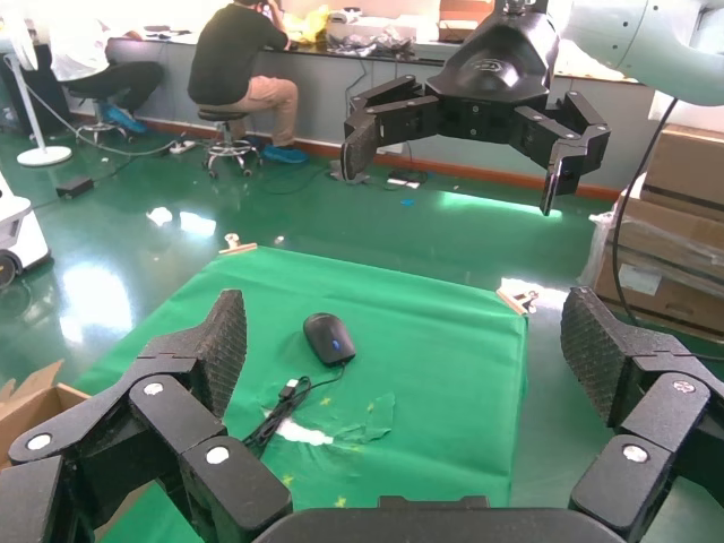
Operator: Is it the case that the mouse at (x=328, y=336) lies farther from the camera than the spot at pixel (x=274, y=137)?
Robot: No.
